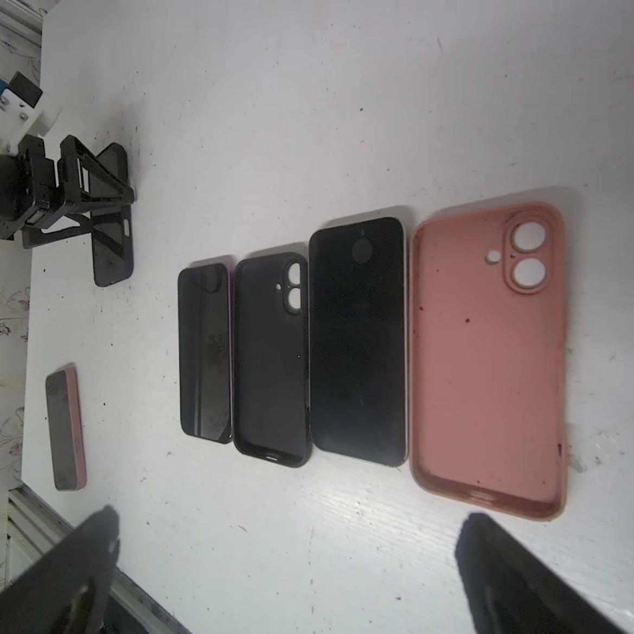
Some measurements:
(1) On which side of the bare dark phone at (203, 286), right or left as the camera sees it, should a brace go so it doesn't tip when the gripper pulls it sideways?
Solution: Right
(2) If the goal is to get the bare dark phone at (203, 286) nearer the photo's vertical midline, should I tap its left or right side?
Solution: Left
